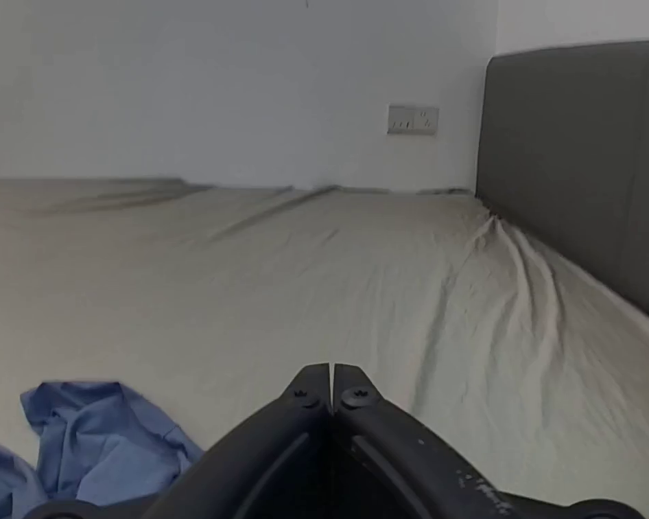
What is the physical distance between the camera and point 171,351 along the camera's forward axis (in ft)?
1.626

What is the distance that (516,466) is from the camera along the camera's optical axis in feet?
1.100

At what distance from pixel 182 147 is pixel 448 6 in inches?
41.10

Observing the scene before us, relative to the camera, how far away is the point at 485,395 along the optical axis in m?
0.438

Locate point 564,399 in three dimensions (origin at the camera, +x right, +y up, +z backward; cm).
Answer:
(29.4, -18.6, -41.3)

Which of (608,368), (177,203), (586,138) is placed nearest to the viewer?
(608,368)

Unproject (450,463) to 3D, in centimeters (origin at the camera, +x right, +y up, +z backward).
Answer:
(2.3, -4.0, -6.6)

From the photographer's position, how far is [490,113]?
1133 mm

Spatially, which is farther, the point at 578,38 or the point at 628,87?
the point at 578,38

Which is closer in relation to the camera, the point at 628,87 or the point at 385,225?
the point at 628,87

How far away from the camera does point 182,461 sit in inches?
13.25

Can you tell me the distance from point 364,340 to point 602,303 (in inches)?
18.48

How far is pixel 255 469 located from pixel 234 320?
52.3 centimetres

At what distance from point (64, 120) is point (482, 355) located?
4.931 ft

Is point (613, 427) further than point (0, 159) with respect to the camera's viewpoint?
No

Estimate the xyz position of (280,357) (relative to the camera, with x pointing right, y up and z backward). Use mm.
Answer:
(-57, -129, -504)

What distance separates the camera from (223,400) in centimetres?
42.6

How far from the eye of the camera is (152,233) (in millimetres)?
864

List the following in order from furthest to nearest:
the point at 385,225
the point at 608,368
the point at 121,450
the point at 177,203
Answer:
the point at 177,203 → the point at 385,225 → the point at 608,368 → the point at 121,450

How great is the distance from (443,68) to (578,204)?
0.709 metres

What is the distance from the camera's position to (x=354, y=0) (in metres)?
1.071

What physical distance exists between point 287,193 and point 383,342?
0.791 m

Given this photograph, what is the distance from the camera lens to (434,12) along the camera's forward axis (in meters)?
1.091
